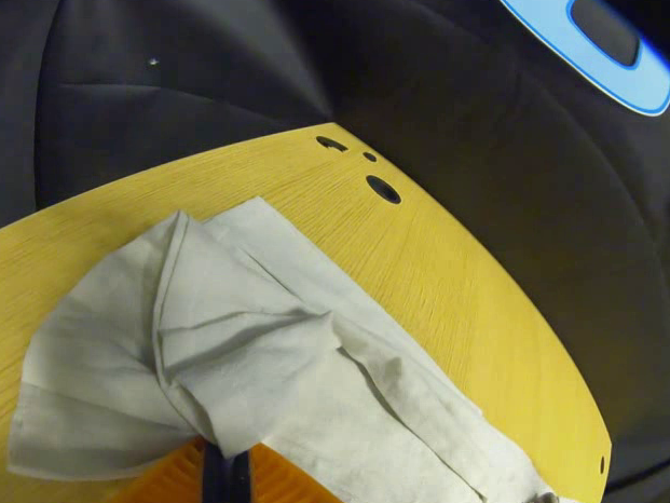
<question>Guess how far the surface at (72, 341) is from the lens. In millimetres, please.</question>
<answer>108 millimetres</answer>
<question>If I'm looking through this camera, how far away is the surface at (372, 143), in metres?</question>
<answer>0.542 metres</answer>
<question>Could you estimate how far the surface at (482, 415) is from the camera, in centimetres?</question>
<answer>23.6 centimetres</answer>
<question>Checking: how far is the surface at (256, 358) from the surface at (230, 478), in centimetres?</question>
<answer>6.4 centimetres</answer>
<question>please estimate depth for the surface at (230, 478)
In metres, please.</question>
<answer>0.088 metres</answer>
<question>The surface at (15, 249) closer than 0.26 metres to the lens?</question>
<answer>yes</answer>
